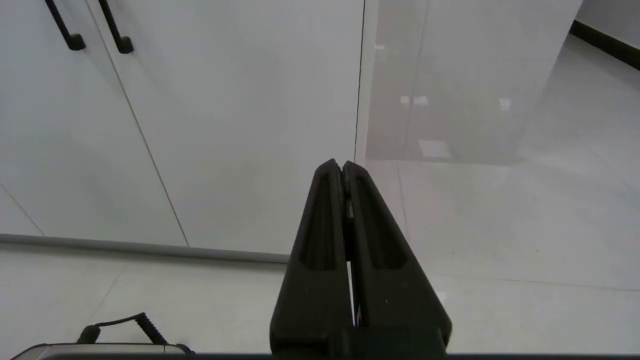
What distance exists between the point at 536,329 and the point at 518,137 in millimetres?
720

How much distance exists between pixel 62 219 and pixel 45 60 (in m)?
0.423

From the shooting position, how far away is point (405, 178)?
42.63 inches

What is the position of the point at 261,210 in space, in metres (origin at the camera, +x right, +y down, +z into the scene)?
(-0.117, 0.058, 0.683)

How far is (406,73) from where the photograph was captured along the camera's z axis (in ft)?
3.510

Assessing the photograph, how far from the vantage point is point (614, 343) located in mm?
696

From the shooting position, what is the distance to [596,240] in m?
0.883

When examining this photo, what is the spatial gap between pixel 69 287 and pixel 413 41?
3.884 ft

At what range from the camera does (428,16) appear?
3.156 ft

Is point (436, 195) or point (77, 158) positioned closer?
point (77, 158)

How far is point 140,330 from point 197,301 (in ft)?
0.438

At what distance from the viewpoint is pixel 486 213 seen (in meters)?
0.967

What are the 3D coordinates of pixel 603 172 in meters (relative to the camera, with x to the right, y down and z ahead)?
(0.947, -0.036, 1.072)

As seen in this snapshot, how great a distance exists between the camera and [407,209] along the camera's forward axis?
3.243 feet

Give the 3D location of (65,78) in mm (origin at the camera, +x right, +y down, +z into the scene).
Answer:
(-417, -174, 538)

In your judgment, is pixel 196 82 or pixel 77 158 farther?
pixel 77 158

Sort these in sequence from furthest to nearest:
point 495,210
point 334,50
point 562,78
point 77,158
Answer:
point 562,78 → point 495,210 → point 77,158 → point 334,50

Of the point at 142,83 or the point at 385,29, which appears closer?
the point at 142,83

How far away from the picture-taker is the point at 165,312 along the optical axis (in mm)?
781

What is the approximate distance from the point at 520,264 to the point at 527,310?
0.128 meters

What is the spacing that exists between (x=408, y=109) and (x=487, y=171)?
0.338 metres

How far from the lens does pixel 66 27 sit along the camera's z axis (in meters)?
0.482

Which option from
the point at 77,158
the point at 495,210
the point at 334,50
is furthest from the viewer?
the point at 495,210
